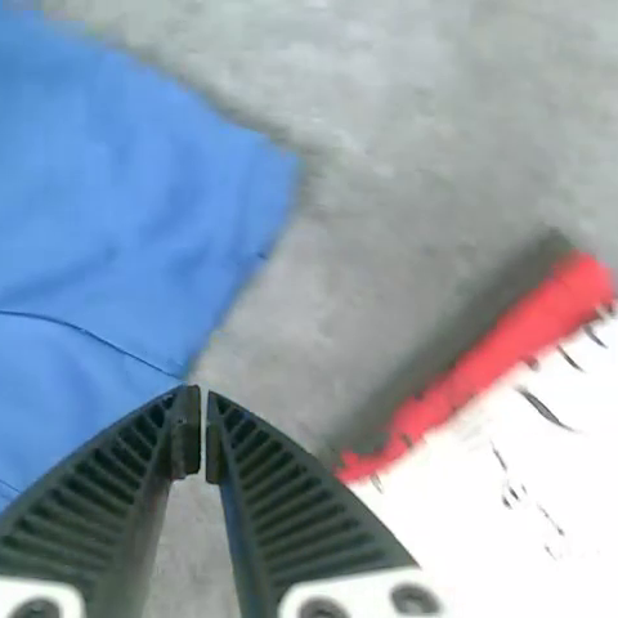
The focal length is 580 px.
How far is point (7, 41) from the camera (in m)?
0.233
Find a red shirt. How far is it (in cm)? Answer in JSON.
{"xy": [519, 340], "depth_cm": 25.5}
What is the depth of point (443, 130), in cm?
26.5
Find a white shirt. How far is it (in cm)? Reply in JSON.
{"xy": [538, 504], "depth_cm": 24.7}
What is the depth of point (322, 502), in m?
0.098
